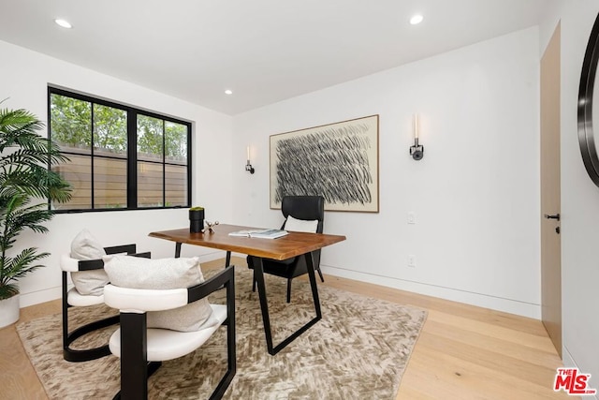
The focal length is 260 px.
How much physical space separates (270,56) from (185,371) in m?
2.79

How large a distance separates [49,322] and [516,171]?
4235 millimetres

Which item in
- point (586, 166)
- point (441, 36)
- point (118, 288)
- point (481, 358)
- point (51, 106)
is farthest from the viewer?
point (51, 106)

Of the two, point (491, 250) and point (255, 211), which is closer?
point (491, 250)

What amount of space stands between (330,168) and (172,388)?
2640 millimetres

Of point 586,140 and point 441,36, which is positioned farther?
point 441,36

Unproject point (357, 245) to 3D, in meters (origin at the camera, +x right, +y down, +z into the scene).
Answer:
(0.73, 0.57, 3.18)

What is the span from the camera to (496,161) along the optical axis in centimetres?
234

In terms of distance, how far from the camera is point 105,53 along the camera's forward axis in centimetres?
259

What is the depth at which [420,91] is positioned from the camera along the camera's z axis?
272cm

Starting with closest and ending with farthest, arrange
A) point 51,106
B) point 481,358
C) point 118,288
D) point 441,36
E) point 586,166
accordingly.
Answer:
point 118,288 < point 586,166 < point 481,358 < point 441,36 < point 51,106

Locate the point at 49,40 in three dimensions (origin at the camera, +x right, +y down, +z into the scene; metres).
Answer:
(-2.33, -1.48, 2.38)

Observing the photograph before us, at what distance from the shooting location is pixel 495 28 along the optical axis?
7.25 feet

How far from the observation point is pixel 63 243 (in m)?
2.74

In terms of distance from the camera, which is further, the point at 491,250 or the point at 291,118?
the point at 291,118

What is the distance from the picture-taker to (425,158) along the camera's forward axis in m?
2.70

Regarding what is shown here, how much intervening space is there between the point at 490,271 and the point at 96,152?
177 inches

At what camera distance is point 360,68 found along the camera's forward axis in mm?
2922

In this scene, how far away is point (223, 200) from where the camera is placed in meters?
4.42

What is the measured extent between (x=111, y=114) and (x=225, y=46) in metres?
1.88

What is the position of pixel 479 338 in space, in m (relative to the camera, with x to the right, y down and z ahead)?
(1.34, 1.03, 1.90)

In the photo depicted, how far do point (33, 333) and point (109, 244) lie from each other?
4.05ft

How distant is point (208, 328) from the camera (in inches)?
48.7
